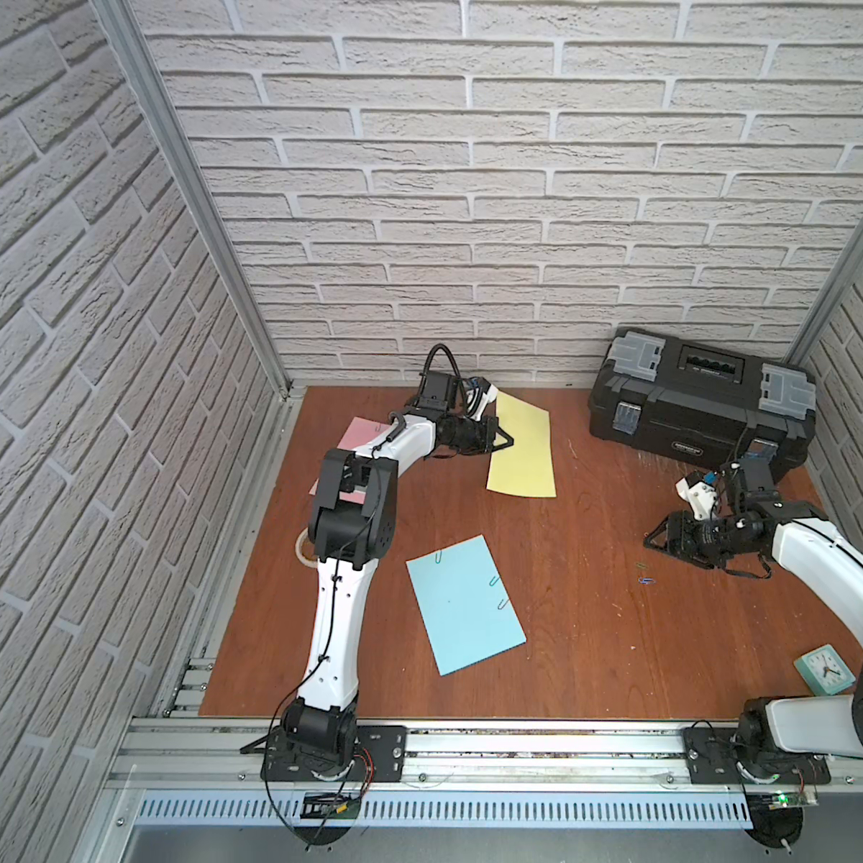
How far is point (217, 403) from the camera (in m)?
0.998
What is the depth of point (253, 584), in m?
0.931
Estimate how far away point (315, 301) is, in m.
1.094
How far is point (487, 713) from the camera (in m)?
0.796
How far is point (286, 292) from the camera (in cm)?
107.6
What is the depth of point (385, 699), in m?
0.806
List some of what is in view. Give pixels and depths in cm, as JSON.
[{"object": "black plastic toolbox", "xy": [636, 365], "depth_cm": 102.5}]
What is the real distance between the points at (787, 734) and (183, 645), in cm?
93.5
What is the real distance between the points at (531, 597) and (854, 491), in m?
0.657
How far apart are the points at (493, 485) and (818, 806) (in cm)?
67.2
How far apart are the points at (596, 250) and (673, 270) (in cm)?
16.6
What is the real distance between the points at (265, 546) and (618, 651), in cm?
66.0
